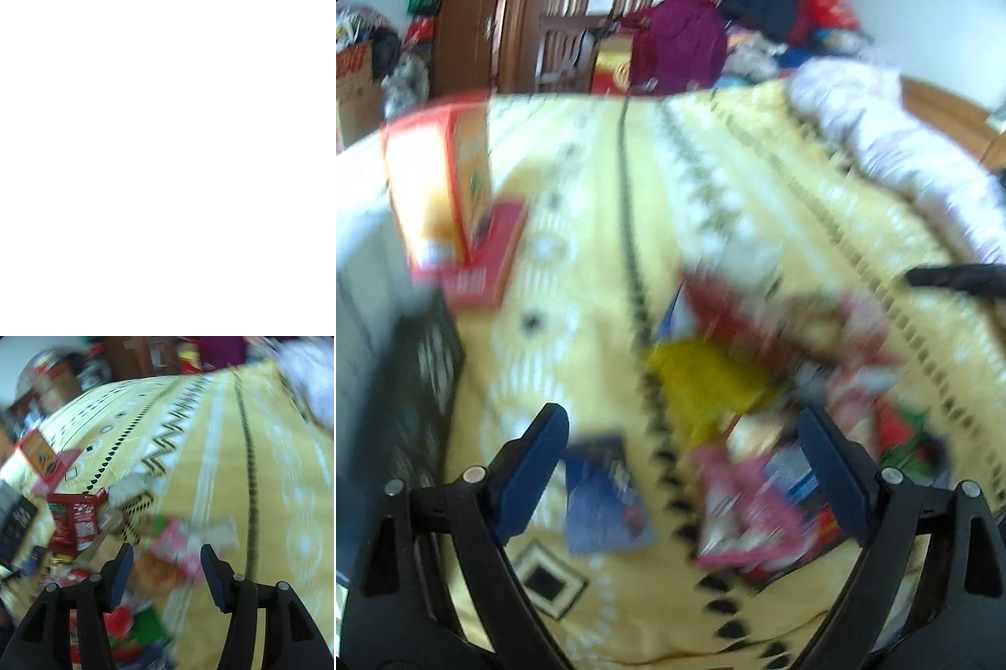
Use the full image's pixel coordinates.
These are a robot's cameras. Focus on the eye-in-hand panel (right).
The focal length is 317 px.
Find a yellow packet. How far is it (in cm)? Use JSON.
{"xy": [705, 382], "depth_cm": 19.9}
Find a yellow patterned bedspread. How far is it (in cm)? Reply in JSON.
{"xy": [592, 247], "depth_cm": 29.6}
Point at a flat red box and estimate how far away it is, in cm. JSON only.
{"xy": [483, 258], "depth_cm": 24.1}
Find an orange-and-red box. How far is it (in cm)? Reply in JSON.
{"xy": [443, 181], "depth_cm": 17.6}
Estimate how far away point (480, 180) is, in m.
0.225
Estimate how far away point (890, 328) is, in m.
0.305
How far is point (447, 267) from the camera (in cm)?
22.9
